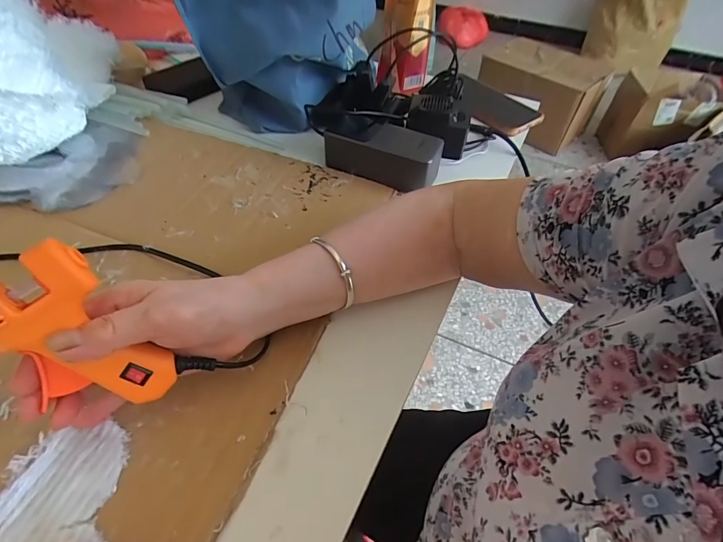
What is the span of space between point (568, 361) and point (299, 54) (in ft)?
1.35

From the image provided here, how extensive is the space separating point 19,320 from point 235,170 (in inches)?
11.67

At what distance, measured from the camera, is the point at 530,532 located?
0.21m

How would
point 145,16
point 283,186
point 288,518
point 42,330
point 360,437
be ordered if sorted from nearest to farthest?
point 42,330 < point 288,518 < point 360,437 < point 283,186 < point 145,16

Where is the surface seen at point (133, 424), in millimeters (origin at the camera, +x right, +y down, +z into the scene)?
(-157, 106, 271)

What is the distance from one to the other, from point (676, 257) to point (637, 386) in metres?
0.07

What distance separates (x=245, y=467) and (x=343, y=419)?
72mm

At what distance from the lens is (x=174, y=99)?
541 mm

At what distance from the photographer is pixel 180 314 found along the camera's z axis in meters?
0.23

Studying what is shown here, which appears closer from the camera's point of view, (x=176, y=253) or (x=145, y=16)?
(x=176, y=253)

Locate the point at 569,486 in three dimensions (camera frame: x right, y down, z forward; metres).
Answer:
(0.112, 0.116, 0.212)

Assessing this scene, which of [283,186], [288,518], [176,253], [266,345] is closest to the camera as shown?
[288,518]

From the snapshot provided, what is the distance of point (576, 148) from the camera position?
199.3cm

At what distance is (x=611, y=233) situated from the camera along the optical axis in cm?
23.4

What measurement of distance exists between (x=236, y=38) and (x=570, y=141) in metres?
1.95

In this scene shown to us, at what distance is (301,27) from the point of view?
0.42 meters

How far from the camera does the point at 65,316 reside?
0.732 ft

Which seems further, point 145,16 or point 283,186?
point 145,16

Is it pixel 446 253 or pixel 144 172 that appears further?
pixel 144 172

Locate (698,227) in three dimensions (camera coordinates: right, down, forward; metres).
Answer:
(0.168, -0.022, 0.195)

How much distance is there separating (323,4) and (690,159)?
14.22 inches

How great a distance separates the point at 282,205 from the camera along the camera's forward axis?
1.382 feet

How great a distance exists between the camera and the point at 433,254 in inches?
12.61
